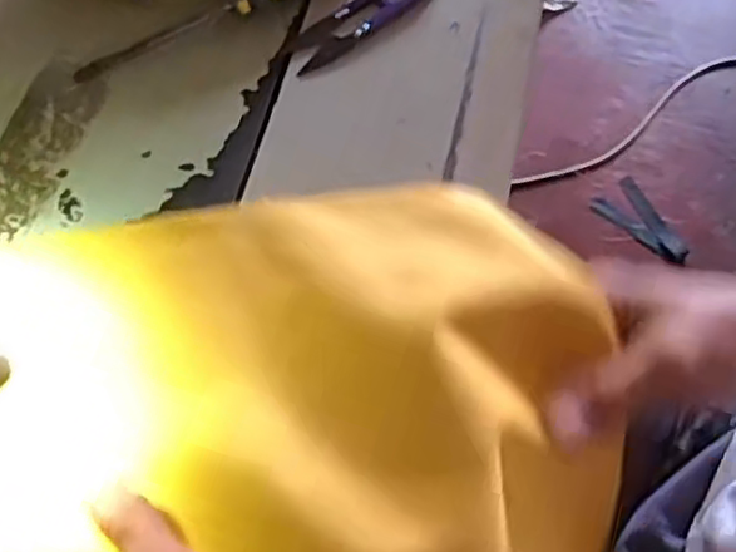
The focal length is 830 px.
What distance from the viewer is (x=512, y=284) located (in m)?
0.365

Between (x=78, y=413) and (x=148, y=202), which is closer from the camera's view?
(x=78, y=413)

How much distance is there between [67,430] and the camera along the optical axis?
348 mm

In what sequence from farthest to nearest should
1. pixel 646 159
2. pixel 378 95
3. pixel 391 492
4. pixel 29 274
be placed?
1. pixel 646 159
2. pixel 378 95
3. pixel 29 274
4. pixel 391 492

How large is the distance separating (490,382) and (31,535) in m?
0.187

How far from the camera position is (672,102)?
4.474ft

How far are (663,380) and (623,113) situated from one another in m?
1.080

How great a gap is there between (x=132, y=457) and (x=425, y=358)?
0.124 meters

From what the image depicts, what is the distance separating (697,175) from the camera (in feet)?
4.248

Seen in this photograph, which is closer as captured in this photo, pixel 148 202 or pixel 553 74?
pixel 148 202

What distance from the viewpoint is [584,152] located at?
1316 millimetres

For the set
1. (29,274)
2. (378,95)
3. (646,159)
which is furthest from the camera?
(646,159)

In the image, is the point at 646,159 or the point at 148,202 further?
the point at 646,159

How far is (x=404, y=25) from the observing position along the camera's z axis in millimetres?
436

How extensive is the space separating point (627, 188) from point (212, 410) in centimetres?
106.0

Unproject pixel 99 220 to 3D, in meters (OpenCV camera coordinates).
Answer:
(-0.124, -0.027, 0.390)

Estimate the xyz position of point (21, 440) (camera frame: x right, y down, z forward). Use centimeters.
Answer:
(-13.9, 6.6, 34.7)

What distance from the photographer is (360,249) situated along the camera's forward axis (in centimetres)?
37.9

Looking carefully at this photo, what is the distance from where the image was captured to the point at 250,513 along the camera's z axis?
1.071ft

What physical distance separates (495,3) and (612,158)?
90.3 centimetres

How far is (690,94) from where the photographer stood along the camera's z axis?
4.500 ft

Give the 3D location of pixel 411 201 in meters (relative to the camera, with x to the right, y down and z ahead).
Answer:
(0.021, -0.036, 0.392)

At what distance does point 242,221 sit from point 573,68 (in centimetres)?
110.6
